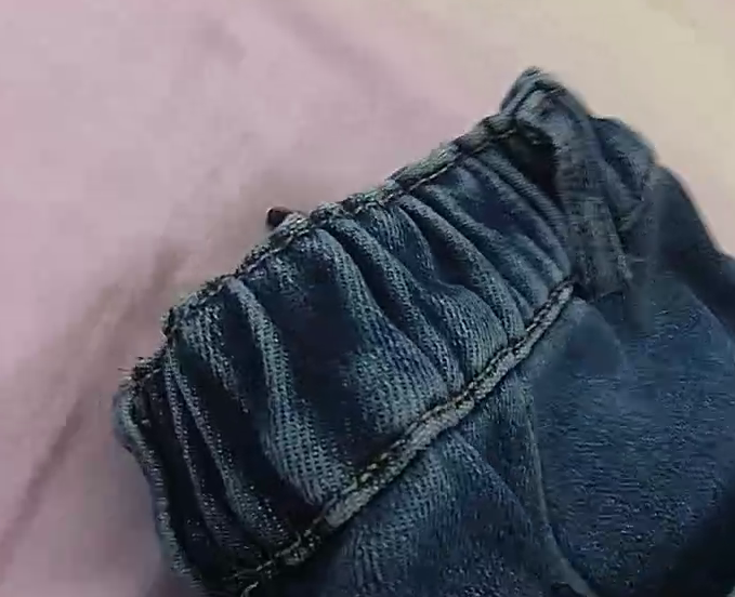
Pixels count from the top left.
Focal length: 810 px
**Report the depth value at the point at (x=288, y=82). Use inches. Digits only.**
9.9

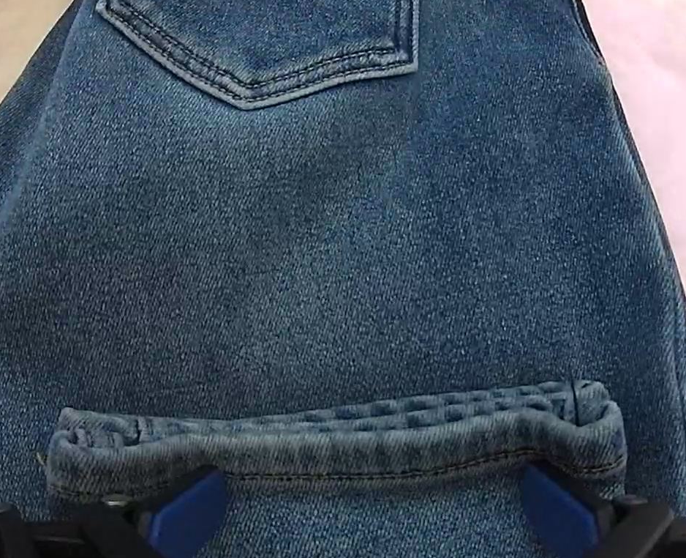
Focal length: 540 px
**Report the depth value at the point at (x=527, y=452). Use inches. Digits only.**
5.0

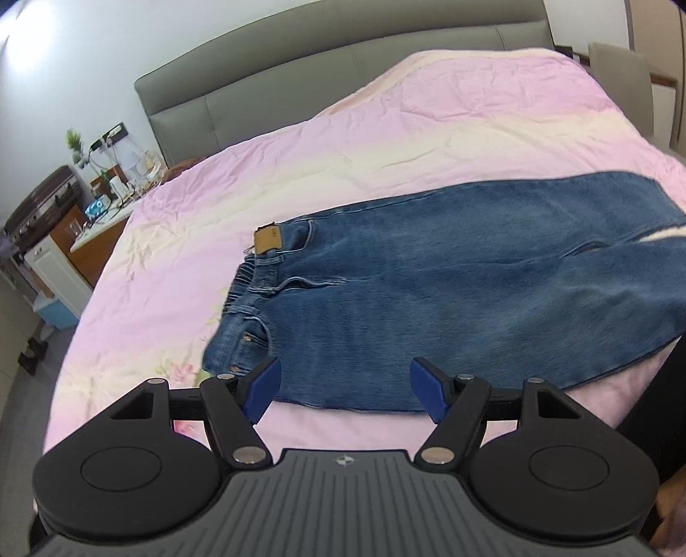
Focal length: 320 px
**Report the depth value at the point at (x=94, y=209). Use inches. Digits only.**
61.2

